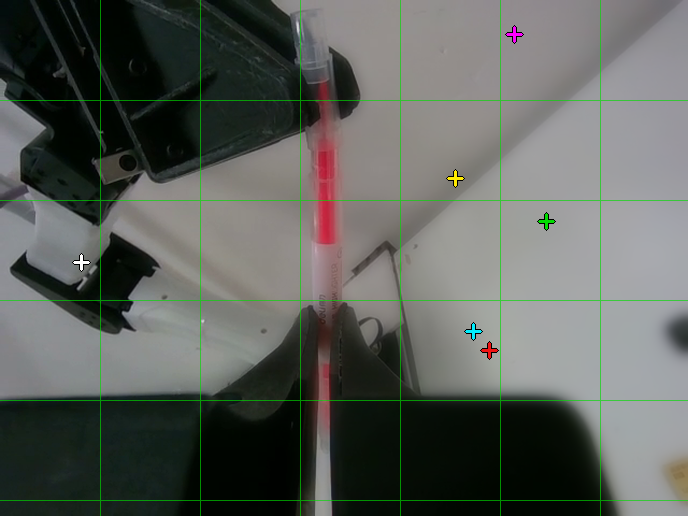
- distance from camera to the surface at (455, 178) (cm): 69.9
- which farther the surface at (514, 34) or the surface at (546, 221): surface at (514, 34)
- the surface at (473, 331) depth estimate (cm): 48.1
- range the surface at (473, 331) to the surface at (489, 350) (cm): 3.8
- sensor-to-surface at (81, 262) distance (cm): 39.5
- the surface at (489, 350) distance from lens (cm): 44.6
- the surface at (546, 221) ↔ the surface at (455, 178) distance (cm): 23.4
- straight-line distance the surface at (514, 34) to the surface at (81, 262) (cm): 60.4
